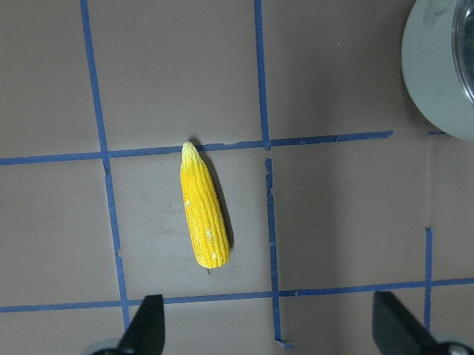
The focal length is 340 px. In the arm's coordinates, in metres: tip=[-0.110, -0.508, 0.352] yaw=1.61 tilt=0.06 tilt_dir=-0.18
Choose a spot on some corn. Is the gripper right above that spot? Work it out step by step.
Corn: at (204, 218)
Where the gripper would land: (250, 178)
Offset right in the image ≈ -0.067 m
Offset up in the image ≈ -0.053 m
Image right, in the arm's axes = (cos(yaw), sin(yaw)) = (cos(1.61), sin(1.61)) = (-0.039, 0.999)
Image up, in the arm's axes = (-sin(yaw), cos(yaw)) = (-0.999, -0.039)
Move = offset right × image right + offset up × image up = -0.067 × (-0.039, 0.999) + (-0.053) × (-0.999, -0.039) = (0.056, -0.065) m
Goal = tip + move = (-0.110, -0.508) + (0.056, -0.065) = (-0.054, -0.573) m
Distance to move = √(0.056² + (-0.065)²) = 0.086 m
Lined up (within 0.02 m)? 0.086 ≥ 0.02, so no
